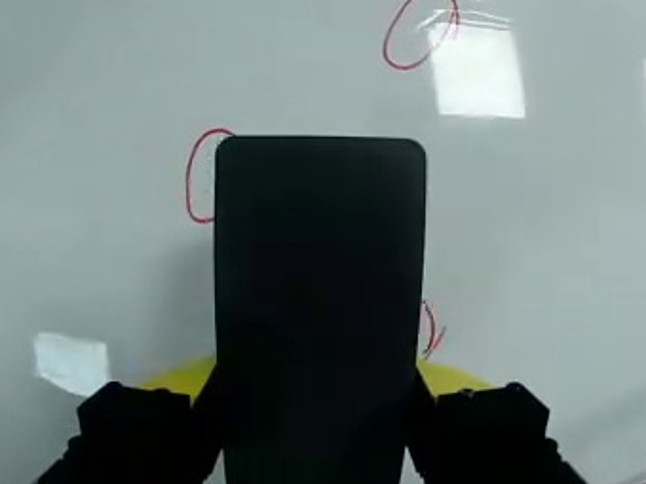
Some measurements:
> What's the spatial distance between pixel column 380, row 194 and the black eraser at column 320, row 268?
Looks like 2.1 cm.
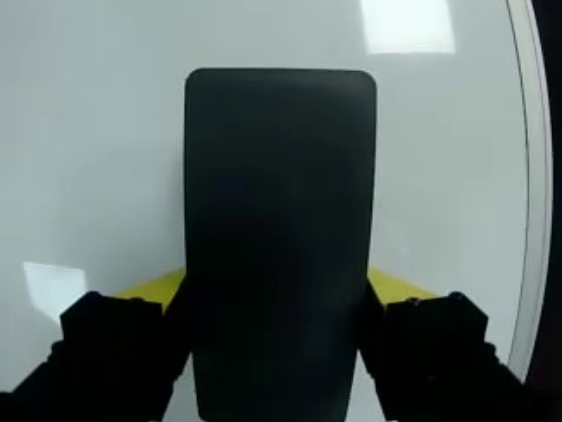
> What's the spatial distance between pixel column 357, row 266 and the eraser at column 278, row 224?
Looks like 2.4 cm.
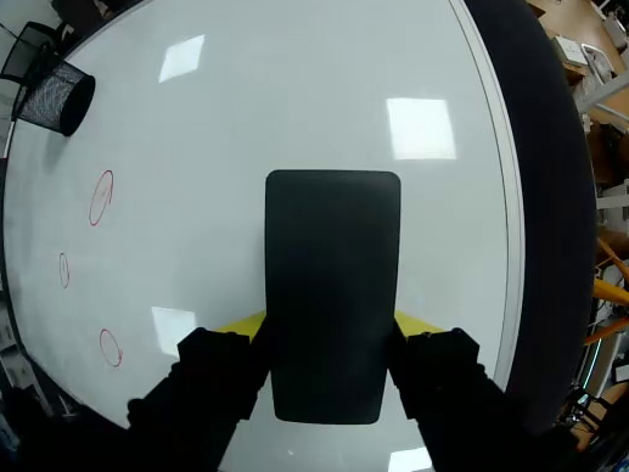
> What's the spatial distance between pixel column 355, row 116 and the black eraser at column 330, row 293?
Looks like 11.6 cm.
